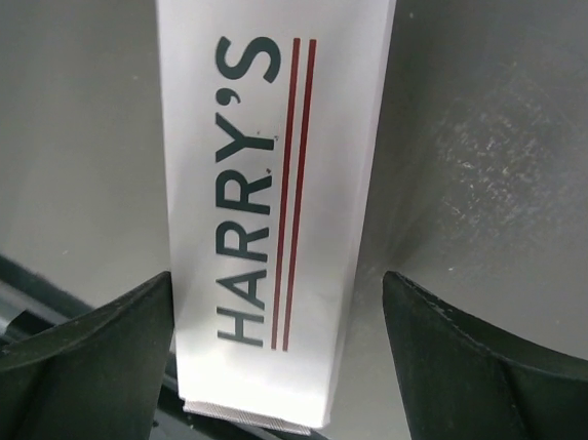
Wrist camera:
what is distance of point (586, 191) to the camera
Options: 21 centimeters | 13 centimeters | 35 centimeters | 8 centimeters
13 centimeters
From where this photo was taken, how far away is point (291, 147)?
Options: 10 centimeters | 15 centimeters
10 centimeters
In three-dimensional space, how far apart are point (523, 291) and point (209, 149)?
Options: 13 centimeters | 6 centimeters
13 centimeters
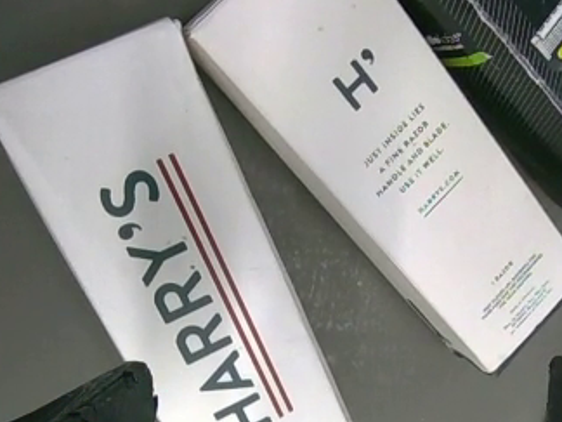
what is distance of point (273, 410) to the camera
Options: 23 centimeters | 14 centimeters
23 centimeters
From where this photo was taken, how far away is point (425, 7)?
Options: 92 centimeters | 22 centimeters | 45 centimeters | 189 centimeters
22 centimeters
In three-dimensional space, how far apart are point (252, 263) and point (425, 7)?
Options: 10 centimeters | 19 centimeters | 3 centimeters | 5 centimeters
10 centimeters
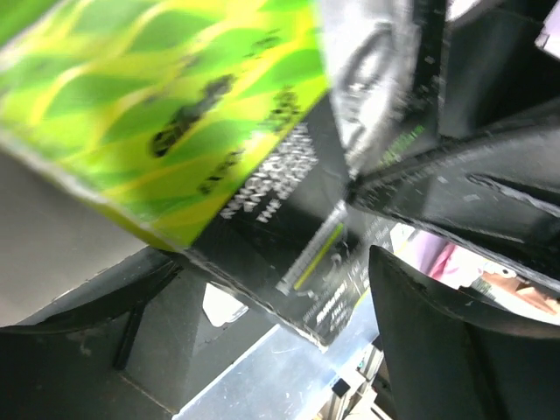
what is distance of point (61, 281) to the camera
Options: 37 centimeters | 8 centimeters | 22 centimeters | 13 centimeters
13 centimeters
From where this photo was taken, how far away is point (472, 73)?
Options: 16 centimeters | 29 centimeters
16 centimeters
In three-dimensional space, how far apart are point (390, 232) and point (279, 381)?
Options: 8 centimeters | 56 centimeters | 16 centimeters | 30 centimeters
30 centimeters
